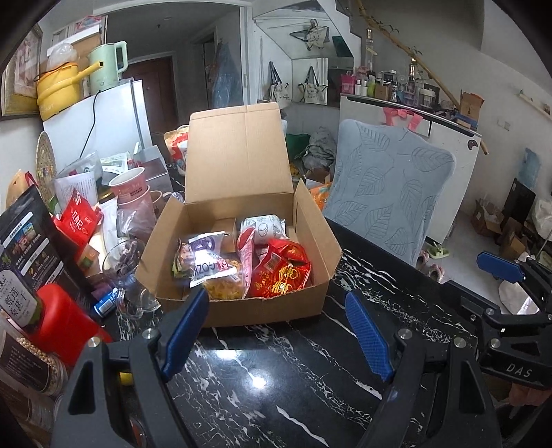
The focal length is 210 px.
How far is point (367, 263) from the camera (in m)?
0.390
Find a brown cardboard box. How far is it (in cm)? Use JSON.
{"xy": [236, 164], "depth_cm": 43.1}
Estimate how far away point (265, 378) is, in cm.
23.3
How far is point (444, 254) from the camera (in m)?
1.290
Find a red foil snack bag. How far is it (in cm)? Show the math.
Location: (282, 271)
Endpoints: (257, 265), (308, 276)
Size in pixels = √((308 − 257)² + (276 − 265)²) = 52 px
Real size ≈ 8.5 cm
Distance = focal length × real size ÷ size in pixels = 210 × 8.5 ÷ 52 = 34.3 cm
